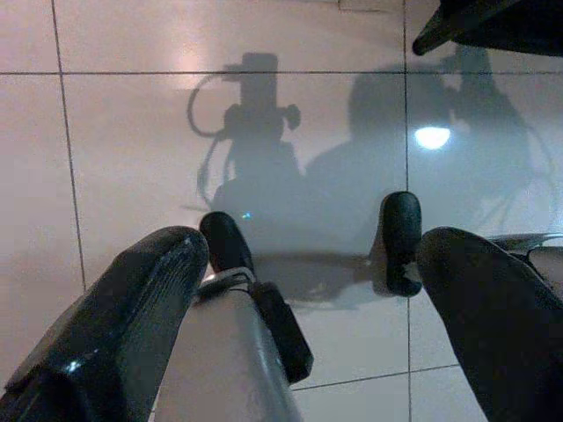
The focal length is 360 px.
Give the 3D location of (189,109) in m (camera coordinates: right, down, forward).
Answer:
(-0.152, -0.165, 0.576)

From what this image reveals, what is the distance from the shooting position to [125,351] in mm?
60

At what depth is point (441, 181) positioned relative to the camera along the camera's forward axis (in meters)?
0.66

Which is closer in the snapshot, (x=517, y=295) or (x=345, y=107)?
(x=517, y=295)

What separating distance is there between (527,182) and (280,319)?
64.8 cm

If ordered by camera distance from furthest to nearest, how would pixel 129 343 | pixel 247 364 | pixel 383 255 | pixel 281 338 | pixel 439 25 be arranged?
pixel 383 255 > pixel 439 25 > pixel 281 338 > pixel 247 364 > pixel 129 343

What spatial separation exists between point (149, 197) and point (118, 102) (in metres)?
0.16

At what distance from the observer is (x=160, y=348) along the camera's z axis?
75 millimetres

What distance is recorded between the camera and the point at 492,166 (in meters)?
0.67

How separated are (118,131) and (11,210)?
0.20m

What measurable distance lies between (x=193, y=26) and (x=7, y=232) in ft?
1.43

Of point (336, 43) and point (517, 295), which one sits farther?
point (336, 43)

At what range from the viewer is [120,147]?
1.863 ft

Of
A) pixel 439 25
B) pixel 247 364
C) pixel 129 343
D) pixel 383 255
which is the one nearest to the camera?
pixel 129 343

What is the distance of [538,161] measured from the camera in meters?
0.69

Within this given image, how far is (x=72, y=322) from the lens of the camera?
0.197 feet

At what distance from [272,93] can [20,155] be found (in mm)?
403

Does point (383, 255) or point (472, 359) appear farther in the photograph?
point (383, 255)

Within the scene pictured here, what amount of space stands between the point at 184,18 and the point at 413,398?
807 mm

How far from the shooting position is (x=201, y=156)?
589 millimetres

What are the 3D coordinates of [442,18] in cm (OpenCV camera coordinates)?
(26.4, -32.1, 58.6)

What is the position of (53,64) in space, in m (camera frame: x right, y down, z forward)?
(-0.349, -0.223, 0.536)

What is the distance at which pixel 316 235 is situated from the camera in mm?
634
